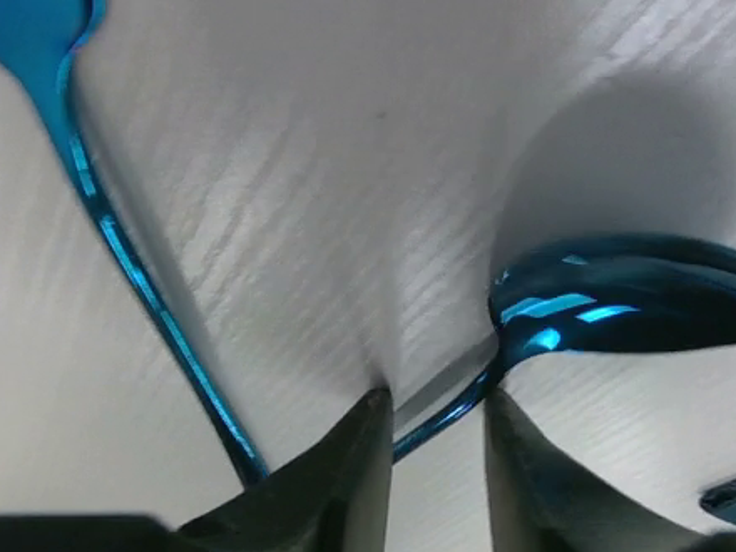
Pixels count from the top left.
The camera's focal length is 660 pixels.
Of the two, the spot at (x=25, y=330) and the spot at (x=149, y=19), the one nearest the camera is the spot at (x=149, y=19).
The distance from the camera to the spot at (x=216, y=348) is 14 centimetres.
When the spot at (x=204, y=330) and the spot at (x=373, y=139) are compared by distance to the camera, the closer is the spot at (x=373, y=139).
The camera is separated from the spot at (x=542, y=171) by 9 centimetres.
The camera is separated from the spot at (x=577, y=408) by 14 centimetres.
